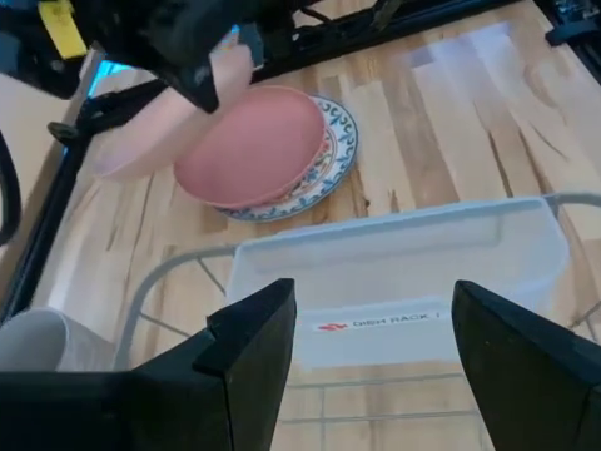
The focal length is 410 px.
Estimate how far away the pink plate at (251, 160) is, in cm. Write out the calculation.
Real size ~ 19.7 cm
Edge pixels: (206, 202), (309, 98)
Apparent size = sqrt((309 - 206)**2 + (202 - 98)**2) = 146 px
Depth = focal length * real size / apparent size = 410 * 19.7 / 146 = 55.3 cm
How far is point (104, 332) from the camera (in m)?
0.456
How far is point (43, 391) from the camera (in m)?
0.035
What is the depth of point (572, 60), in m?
0.478
